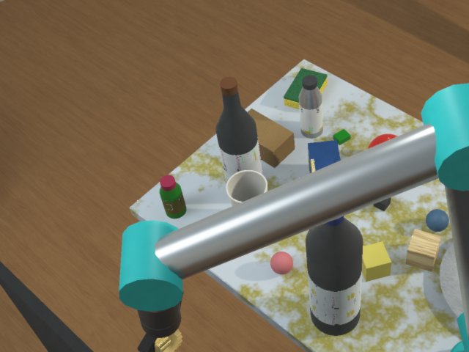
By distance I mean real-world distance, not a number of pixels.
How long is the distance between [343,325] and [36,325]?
56.5 centimetres

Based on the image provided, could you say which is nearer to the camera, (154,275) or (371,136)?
(154,275)

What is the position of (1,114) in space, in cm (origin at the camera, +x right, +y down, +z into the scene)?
(-96.8, -25.5, 303.3)

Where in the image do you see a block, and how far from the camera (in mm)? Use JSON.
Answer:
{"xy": [341, 136], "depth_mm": 1543}

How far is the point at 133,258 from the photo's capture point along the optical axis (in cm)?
83.9

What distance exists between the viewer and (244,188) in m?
1.418

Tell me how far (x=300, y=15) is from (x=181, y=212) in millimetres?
1956

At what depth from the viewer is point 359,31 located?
3104 mm

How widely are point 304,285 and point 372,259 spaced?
135 millimetres

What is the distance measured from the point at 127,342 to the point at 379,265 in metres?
1.231

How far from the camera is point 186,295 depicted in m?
2.393

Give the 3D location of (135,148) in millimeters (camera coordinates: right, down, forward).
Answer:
(-382, -107, 2828)

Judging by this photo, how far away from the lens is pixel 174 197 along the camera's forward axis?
142.4cm

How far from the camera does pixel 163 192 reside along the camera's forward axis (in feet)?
4.666

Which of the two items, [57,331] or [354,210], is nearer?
[354,210]

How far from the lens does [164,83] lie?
119.69 inches

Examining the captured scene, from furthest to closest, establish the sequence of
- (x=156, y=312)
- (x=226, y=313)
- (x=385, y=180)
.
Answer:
1. (x=226, y=313)
2. (x=156, y=312)
3. (x=385, y=180)

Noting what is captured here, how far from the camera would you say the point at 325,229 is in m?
1.080
